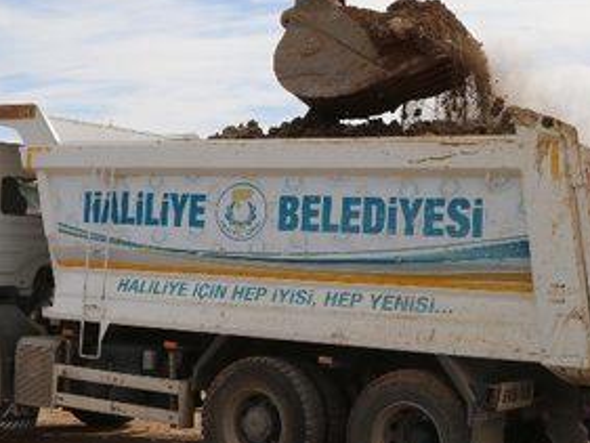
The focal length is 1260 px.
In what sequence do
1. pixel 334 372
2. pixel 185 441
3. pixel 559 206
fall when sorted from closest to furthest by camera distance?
1. pixel 559 206
2. pixel 334 372
3. pixel 185 441

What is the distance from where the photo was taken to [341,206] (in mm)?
9136

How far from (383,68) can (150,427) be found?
17.0ft

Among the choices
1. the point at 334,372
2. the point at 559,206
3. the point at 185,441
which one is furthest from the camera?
the point at 185,441

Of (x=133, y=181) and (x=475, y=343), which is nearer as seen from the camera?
(x=475, y=343)

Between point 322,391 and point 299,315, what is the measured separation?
0.58 metres

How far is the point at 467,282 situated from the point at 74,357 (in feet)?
13.0

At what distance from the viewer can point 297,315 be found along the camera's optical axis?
30.6ft

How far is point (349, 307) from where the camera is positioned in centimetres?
905

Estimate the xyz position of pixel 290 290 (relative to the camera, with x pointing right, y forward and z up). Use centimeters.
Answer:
(-3, 937, -51)

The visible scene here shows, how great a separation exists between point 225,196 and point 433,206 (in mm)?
1858

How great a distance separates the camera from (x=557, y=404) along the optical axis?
8884mm

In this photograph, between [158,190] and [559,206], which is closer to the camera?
[559,206]

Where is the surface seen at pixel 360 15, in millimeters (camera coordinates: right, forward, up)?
(520, 10052, 1644)

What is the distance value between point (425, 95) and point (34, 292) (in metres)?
4.14

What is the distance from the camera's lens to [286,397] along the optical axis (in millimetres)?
9297

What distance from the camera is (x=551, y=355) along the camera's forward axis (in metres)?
8.11

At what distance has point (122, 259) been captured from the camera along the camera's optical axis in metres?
10.5

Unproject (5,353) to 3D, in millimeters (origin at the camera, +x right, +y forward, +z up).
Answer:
(-2512, 11145, -1146)

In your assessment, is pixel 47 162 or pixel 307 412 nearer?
pixel 307 412

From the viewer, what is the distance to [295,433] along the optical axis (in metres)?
9.23

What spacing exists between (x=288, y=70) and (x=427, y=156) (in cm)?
199

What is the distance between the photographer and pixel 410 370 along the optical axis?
28.8 feet
